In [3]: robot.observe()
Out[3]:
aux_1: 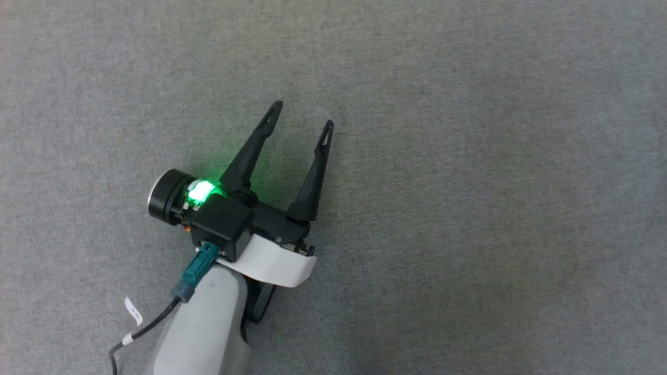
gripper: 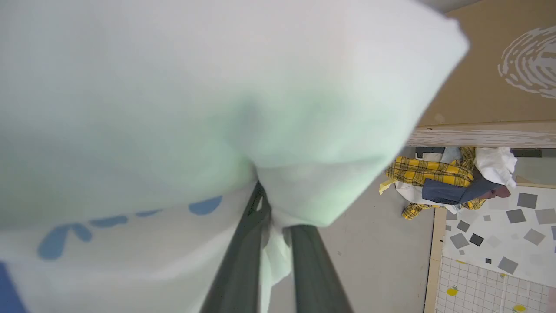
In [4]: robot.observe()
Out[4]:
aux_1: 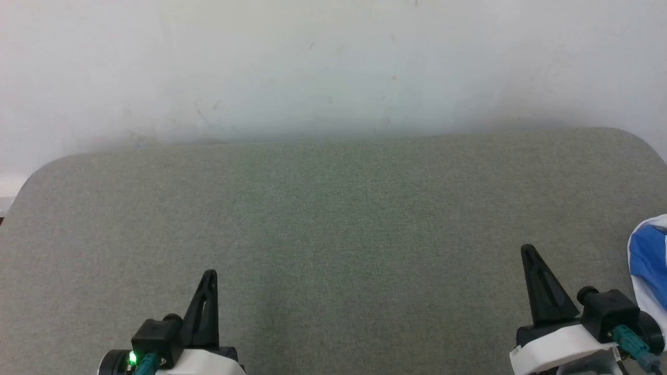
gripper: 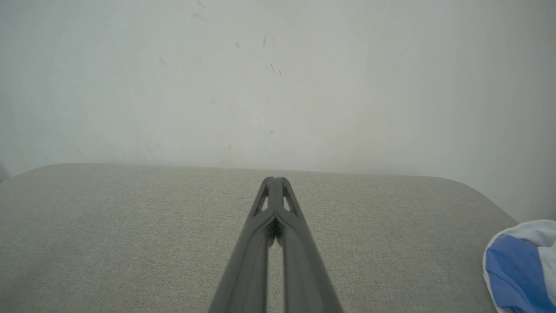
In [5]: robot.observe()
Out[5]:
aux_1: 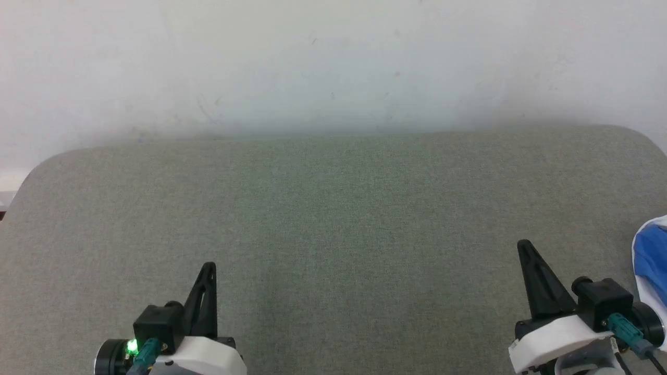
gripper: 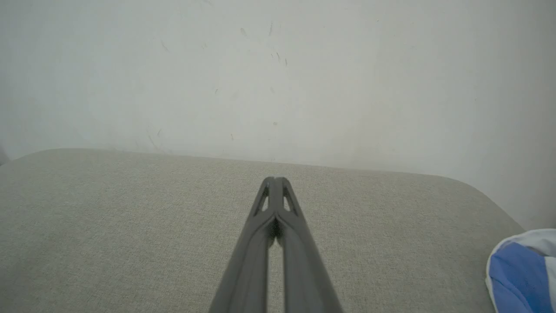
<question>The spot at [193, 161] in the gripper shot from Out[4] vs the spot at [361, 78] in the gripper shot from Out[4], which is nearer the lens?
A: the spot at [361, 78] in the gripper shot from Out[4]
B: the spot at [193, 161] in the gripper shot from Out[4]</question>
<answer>A: the spot at [361, 78] in the gripper shot from Out[4]</answer>
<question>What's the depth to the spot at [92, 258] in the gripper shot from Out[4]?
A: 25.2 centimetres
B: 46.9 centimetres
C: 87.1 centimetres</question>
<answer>A: 25.2 centimetres</answer>
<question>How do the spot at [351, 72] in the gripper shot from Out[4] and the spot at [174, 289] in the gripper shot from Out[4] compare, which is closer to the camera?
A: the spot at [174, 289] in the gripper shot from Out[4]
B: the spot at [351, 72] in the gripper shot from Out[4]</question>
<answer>A: the spot at [174, 289] in the gripper shot from Out[4]</answer>
